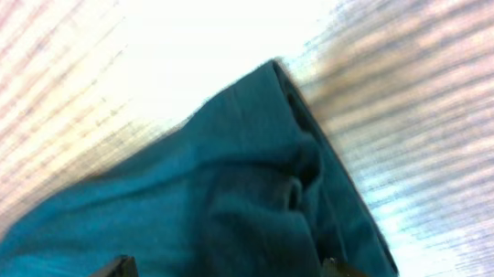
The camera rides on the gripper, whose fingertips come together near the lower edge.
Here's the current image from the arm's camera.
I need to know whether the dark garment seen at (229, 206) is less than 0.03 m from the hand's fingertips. No
